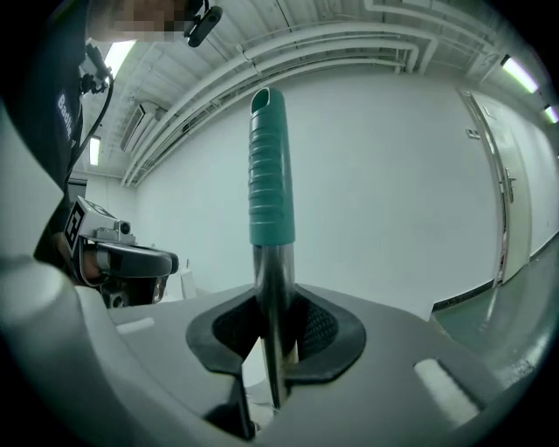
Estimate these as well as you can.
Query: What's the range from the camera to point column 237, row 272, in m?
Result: Roughly 1.181 meters.
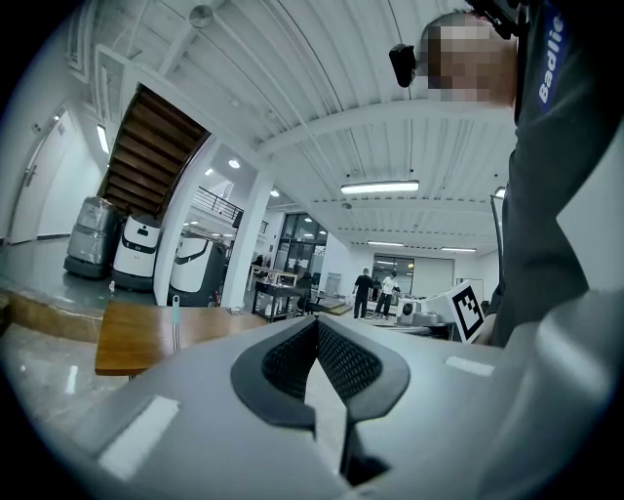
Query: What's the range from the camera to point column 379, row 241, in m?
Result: Roughly 4.540 meters.
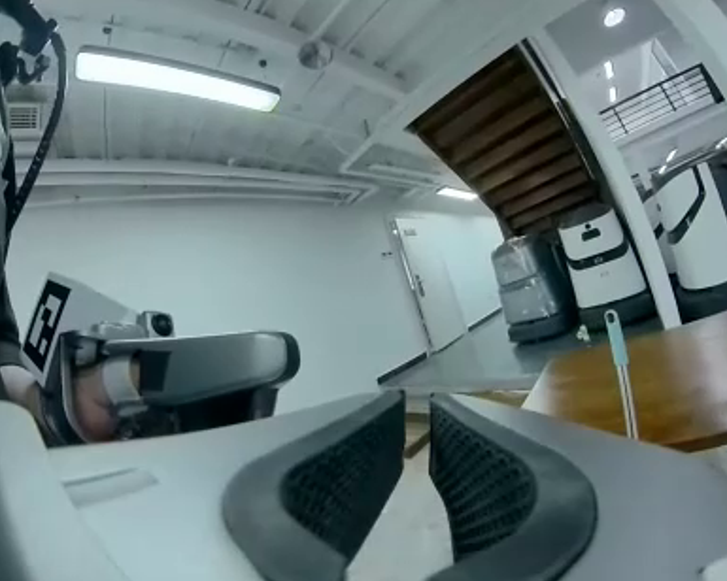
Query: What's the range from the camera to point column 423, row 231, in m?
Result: Roughly 4.264 meters.
